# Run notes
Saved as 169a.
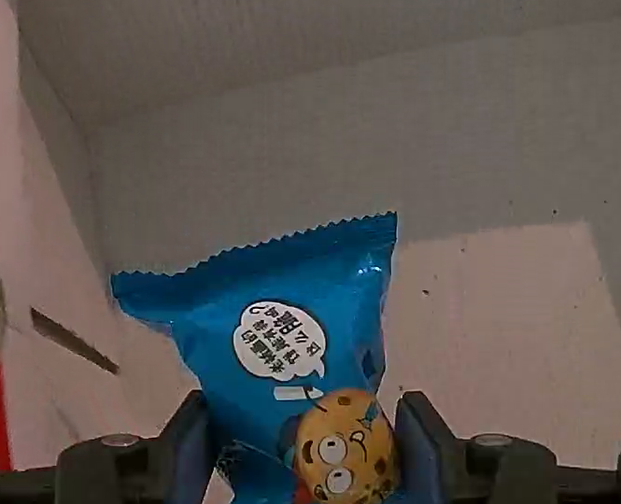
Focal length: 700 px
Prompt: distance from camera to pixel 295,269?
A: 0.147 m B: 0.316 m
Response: A

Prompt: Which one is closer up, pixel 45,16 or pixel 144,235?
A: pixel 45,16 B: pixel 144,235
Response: A

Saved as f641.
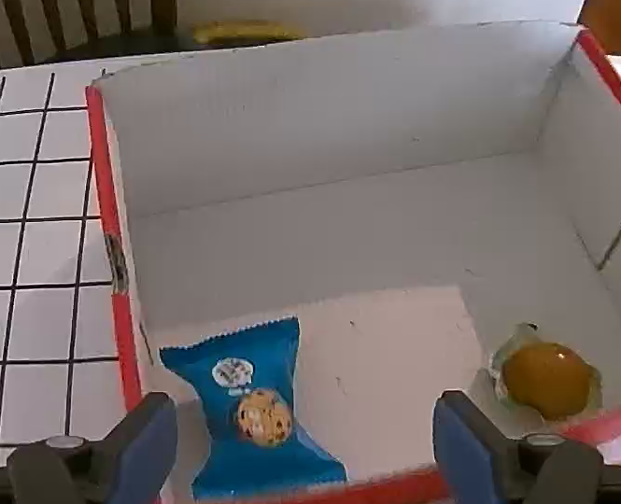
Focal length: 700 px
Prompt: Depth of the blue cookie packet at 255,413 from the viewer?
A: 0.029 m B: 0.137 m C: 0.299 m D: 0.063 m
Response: C

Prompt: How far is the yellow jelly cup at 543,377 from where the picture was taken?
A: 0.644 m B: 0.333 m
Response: B

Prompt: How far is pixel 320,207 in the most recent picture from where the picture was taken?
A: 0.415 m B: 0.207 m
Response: A

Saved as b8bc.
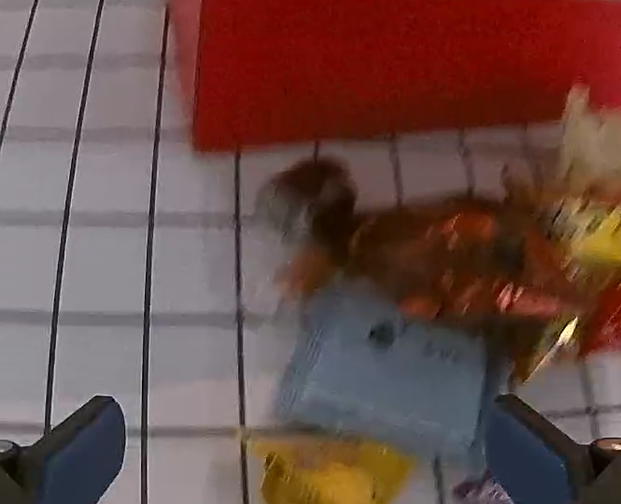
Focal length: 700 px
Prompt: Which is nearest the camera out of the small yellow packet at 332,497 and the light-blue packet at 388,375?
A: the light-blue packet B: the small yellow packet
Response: B

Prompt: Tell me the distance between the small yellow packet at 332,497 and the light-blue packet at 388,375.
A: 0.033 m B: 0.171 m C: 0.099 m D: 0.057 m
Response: D

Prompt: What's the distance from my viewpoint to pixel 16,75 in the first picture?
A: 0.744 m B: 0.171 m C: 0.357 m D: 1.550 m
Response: B

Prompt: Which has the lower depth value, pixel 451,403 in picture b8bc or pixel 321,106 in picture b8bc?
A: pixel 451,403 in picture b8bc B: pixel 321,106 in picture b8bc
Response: A

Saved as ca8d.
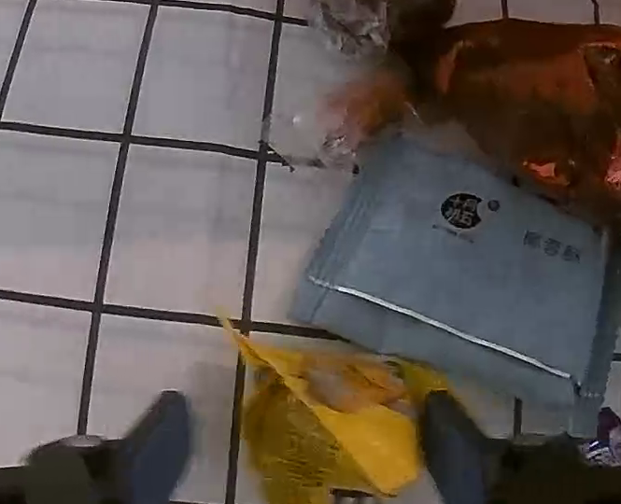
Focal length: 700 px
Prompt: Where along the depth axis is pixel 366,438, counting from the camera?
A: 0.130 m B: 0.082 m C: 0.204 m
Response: A

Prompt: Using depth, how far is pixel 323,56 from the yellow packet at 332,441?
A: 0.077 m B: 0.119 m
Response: B

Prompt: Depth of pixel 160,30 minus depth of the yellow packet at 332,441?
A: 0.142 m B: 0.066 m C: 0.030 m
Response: B

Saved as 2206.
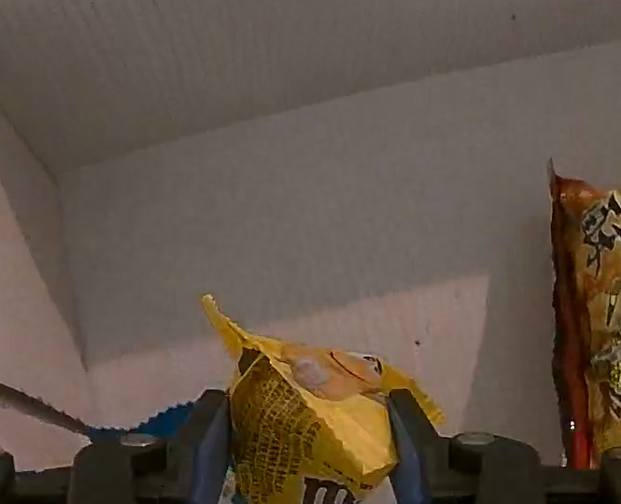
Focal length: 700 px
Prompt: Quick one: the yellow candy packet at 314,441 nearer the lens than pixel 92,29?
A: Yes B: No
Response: A

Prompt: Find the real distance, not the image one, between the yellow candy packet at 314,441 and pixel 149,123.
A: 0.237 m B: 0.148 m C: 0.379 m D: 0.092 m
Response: B

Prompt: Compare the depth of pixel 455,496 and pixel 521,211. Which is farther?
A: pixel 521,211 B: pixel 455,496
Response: A

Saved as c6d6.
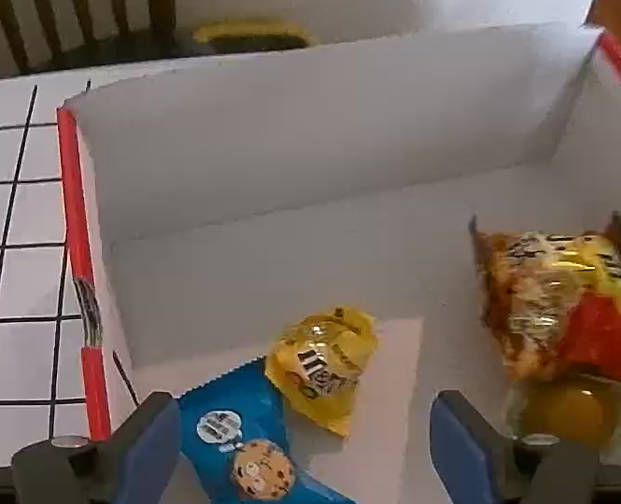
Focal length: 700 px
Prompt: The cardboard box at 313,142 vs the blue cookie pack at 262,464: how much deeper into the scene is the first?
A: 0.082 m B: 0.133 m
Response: A

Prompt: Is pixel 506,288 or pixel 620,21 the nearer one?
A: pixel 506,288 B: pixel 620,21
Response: A

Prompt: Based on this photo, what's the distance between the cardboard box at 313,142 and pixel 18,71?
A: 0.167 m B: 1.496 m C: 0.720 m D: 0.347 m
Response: C

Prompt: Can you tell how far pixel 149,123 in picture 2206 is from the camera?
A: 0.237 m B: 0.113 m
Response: A

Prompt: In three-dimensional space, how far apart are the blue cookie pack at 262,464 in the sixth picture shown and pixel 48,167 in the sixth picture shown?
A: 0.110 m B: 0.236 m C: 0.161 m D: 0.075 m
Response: B

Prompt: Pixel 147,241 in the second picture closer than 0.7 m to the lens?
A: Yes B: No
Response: A

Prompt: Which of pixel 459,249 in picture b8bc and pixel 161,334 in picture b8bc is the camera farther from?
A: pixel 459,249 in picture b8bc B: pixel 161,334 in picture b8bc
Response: B

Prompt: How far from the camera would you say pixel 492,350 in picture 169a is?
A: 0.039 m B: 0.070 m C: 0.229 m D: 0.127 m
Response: C

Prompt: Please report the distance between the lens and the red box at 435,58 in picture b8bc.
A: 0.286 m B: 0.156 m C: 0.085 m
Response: A

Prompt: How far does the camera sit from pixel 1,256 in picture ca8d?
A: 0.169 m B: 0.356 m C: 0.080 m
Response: A

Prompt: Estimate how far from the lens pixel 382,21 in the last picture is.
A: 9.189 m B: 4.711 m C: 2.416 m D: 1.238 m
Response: D

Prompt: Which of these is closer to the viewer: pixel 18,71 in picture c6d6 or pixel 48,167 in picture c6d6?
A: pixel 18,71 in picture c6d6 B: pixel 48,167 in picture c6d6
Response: B

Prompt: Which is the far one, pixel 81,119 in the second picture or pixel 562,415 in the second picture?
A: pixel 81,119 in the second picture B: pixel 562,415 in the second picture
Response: A

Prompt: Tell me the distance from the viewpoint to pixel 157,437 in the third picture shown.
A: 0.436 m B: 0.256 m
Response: B

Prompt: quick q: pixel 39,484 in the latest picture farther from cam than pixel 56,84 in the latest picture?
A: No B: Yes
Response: A

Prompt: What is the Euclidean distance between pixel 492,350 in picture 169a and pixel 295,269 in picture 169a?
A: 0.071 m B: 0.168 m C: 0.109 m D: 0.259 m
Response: C

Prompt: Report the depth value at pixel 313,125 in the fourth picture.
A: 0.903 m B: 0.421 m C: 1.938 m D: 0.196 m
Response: D

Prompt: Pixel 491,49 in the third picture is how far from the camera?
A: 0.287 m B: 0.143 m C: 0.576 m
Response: A

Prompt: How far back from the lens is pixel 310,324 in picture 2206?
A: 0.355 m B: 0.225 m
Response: B

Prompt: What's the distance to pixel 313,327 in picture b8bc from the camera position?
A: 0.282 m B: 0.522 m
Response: A

